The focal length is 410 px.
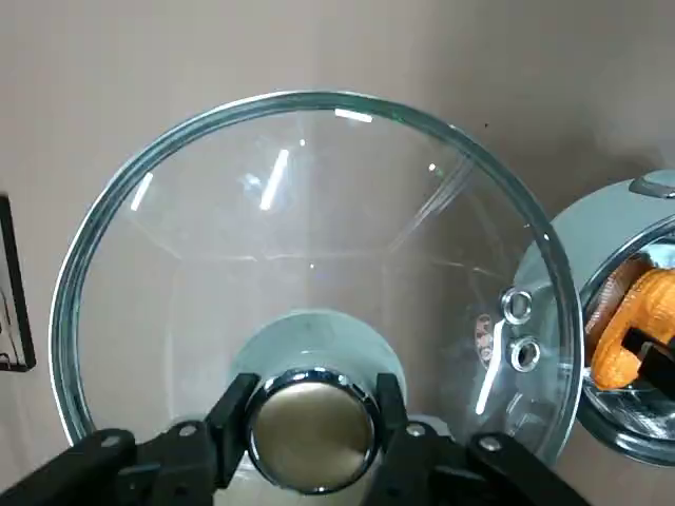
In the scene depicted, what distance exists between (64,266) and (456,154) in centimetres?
18.8

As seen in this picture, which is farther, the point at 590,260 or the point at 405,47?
the point at 405,47

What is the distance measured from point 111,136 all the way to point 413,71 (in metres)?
0.330

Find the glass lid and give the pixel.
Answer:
(316,211)

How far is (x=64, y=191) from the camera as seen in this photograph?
1.525 feet

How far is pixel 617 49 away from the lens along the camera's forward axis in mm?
386

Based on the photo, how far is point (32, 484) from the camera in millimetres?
85

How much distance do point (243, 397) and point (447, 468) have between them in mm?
64

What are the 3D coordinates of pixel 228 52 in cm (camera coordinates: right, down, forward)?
(-11.2, -21.0, 41.2)

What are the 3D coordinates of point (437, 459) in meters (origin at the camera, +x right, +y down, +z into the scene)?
(0.023, 0.048, 0.097)

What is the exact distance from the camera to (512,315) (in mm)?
216

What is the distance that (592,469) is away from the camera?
0.520 metres

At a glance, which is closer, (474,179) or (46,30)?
(474,179)

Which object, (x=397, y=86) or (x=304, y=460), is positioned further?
(x=397, y=86)

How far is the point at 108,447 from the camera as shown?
0.097 metres

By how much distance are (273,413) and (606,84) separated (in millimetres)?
447

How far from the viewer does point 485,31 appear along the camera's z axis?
390mm

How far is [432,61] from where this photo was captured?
401mm
